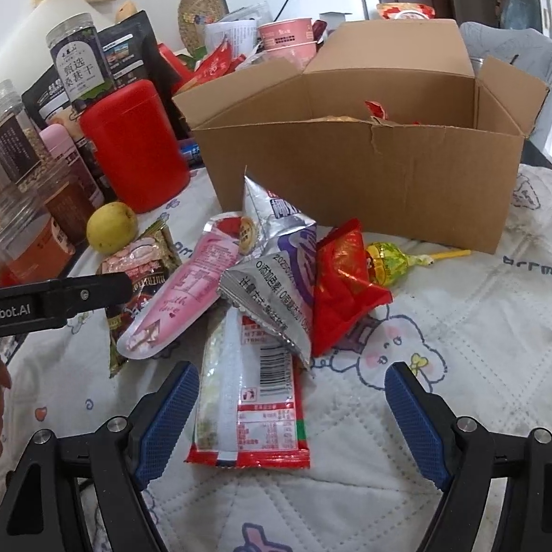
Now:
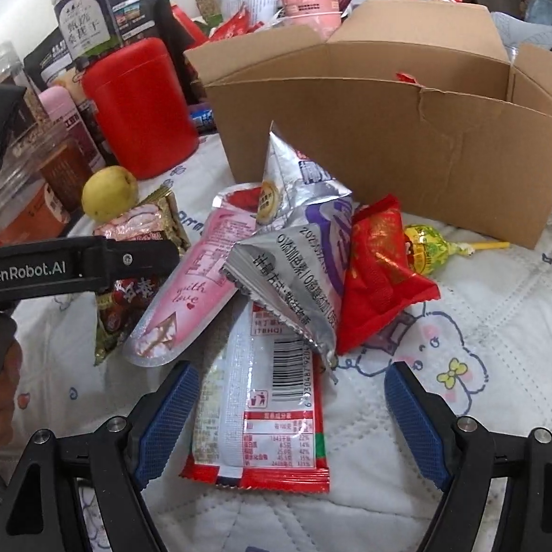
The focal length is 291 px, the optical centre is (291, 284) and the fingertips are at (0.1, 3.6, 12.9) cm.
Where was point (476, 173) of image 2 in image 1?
[429, 191]
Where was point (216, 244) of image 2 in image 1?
[200, 266]
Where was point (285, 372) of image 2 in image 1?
[270, 372]
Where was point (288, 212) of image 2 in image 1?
[264, 242]
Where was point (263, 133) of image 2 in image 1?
[243, 169]
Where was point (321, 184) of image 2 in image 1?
[289, 218]
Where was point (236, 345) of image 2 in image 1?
[229, 352]
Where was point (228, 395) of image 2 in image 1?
[224, 392]
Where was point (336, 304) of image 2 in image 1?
[307, 313]
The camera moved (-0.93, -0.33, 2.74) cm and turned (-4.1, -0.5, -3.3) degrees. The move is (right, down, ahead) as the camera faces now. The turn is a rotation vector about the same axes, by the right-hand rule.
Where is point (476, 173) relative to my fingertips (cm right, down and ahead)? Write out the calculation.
In image 1: (429, 191)
Lens distortion: too large to triangulate
Depth ≈ 12.1 cm
Right of the camera ≈ 9.7 cm
Down from the camera ≈ -5.8 cm
From the fingertips = (right, down, depth) − fingertips = (9.7, -5.8, 12.1) − (0.1, 3.6, 12.9) = (9.6, -9.4, -0.8) cm
Would closing now pinch that exact spot? no
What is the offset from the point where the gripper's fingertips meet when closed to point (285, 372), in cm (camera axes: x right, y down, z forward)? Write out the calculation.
In image 1: (270, 372)
Lens distortion: small
Corrected for the turn = (270, 372) rotated by (4.1, 0.5, 3.3) degrees = (269, 348)
Disparity in y = 348 − 372 = -24 px
Pixels from centre = 348 − 284 = 64 px
Depth = (focal length × move down − pixels from centre × move ahead) / disparity = (291 × (-0.33) − 64 × 2.74) / (-24) = (-96.03 − 175.36) / (-24) = -271.39 / (-24) = 11.3 cm
Right of the camera = (x − centre x) × depth / focal length = (285 − 291) × 11.3 / 291 = -0.2 cm
Down from the camera = (y − centre y) × depth / focal length = (372 − 284) × 11.3 / 291 = 3.4 cm
From the fingertips = (right, down, depth) − fingertips = (-0.2, 3.4, 11.3) − (0.1, 3.6, 12.9) = (-0.3, -0.2, -1.6) cm
Would closing now pinch that exact spot? yes
